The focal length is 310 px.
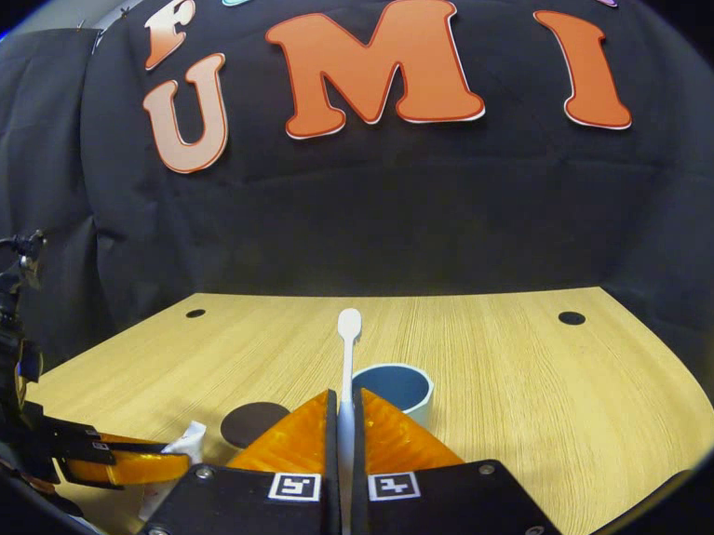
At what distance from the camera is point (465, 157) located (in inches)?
18.27

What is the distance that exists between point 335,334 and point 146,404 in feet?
1.15

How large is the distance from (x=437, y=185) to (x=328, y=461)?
1.685ft

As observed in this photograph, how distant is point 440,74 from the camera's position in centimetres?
38.9

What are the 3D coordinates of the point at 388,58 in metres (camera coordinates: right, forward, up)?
(0.062, 0.392, 0.411)

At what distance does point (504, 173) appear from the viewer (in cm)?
45.6

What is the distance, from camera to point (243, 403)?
13.35 inches

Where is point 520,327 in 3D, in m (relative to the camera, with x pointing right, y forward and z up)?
(0.276, 0.436, -0.114)

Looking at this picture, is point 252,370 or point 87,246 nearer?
point 252,370

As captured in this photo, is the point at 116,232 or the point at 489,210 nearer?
the point at 489,210

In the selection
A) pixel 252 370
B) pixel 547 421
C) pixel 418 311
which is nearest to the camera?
pixel 547 421

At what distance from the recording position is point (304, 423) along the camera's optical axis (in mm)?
109

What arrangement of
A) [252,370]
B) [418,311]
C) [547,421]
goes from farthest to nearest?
[418,311], [252,370], [547,421]

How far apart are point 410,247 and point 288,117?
0.38 m

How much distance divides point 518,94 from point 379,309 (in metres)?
0.54

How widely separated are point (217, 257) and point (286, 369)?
18.78 inches

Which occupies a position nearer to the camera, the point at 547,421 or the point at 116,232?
the point at 547,421

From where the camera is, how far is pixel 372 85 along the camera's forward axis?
0.43 metres

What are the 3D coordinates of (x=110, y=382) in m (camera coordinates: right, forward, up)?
(-0.435, 0.352, -0.237)

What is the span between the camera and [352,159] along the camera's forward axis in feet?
1.72

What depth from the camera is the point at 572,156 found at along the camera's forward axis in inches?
15.45

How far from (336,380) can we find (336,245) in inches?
13.13

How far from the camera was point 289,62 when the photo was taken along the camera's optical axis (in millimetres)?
435
